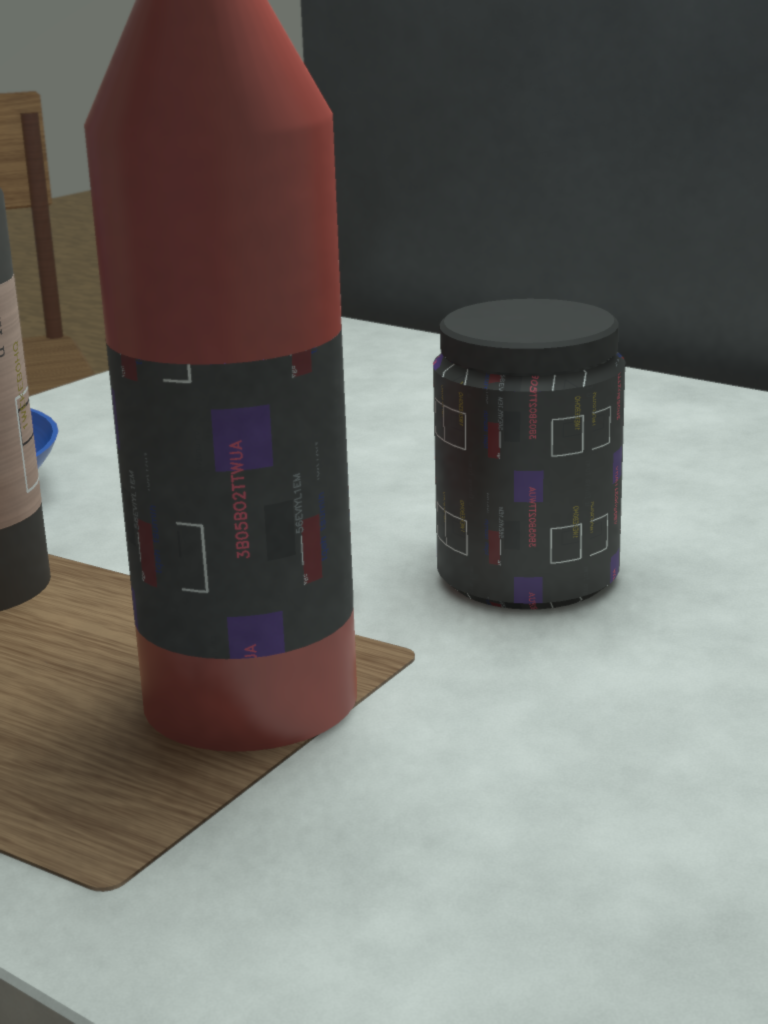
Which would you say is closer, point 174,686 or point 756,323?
point 174,686

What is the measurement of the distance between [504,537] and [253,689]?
6.19 inches

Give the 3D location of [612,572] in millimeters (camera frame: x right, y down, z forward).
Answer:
(106, 28, 717)

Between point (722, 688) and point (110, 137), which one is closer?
point (110, 137)

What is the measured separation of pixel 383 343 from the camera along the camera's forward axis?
113.0cm

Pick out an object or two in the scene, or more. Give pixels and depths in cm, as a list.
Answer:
- jar (528,451): 67.2 cm

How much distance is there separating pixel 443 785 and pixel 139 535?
0.481ft

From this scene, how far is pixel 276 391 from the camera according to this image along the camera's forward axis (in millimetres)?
546

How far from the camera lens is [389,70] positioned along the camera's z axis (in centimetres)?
114.6

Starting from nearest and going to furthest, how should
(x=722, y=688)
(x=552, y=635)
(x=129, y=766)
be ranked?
(x=129, y=766) → (x=722, y=688) → (x=552, y=635)

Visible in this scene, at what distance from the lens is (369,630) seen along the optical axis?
2.272ft

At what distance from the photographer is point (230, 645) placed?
1.895 ft

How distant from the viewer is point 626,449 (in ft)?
2.960

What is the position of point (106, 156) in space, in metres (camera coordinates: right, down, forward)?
(-0.094, -0.121, 0.524)

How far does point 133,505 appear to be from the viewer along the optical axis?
22.67 inches

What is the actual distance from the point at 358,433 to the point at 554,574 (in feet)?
0.908

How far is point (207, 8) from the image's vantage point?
513 millimetres

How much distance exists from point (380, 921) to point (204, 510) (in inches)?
6.26
